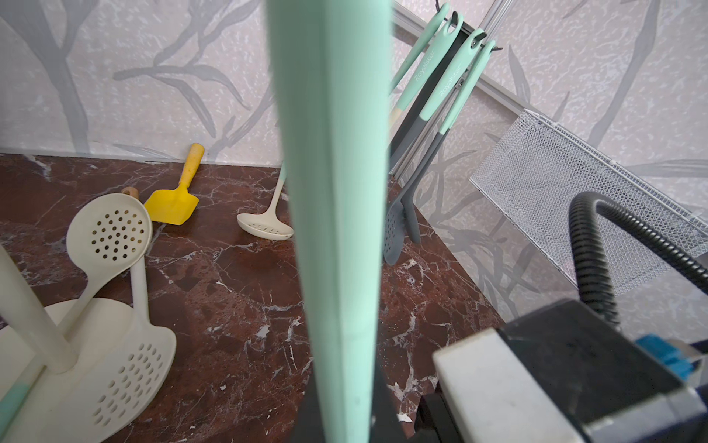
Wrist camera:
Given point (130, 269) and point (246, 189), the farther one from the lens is point (246, 189).
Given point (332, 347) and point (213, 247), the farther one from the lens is point (213, 247).
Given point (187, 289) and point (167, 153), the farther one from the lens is point (167, 153).
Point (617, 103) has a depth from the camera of 0.494 m.
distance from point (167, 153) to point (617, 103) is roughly 0.920 m
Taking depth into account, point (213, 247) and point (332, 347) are 0.428 m apart.
